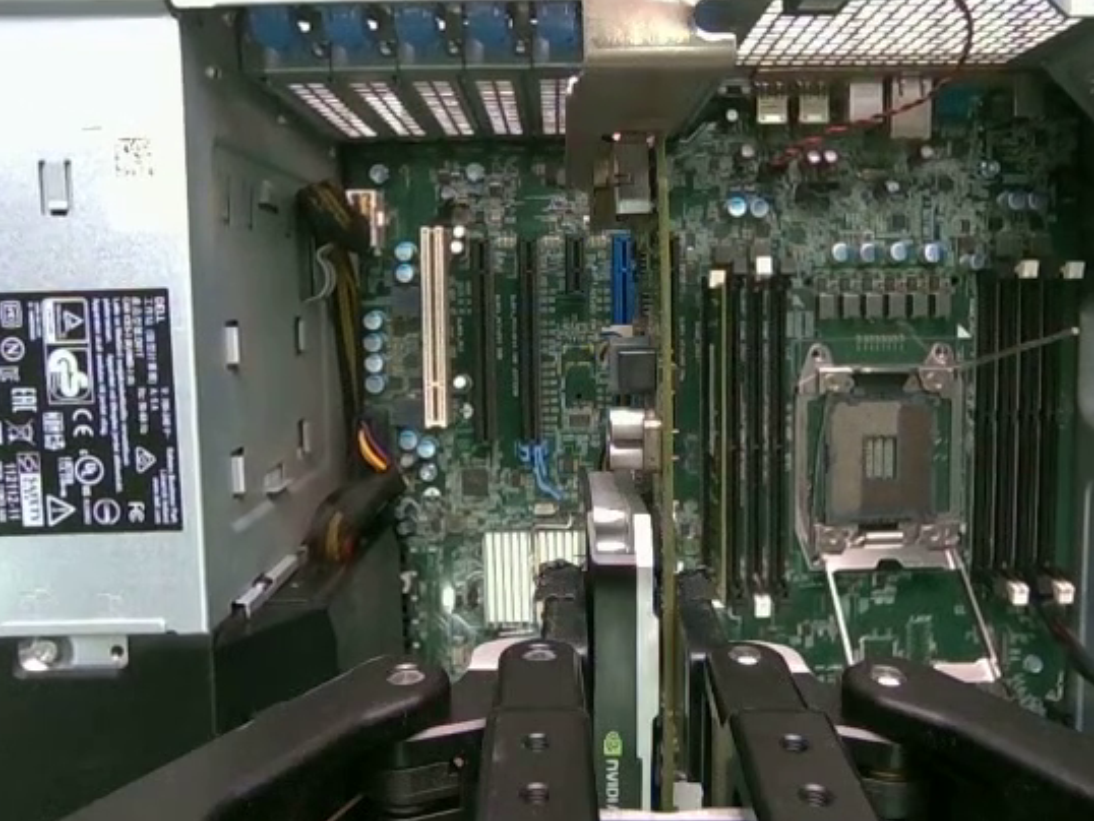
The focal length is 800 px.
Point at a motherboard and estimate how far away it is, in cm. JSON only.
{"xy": [873, 273], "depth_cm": 35.6}
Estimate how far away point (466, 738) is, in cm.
9.7
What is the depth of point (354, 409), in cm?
34.9
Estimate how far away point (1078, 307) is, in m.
0.358
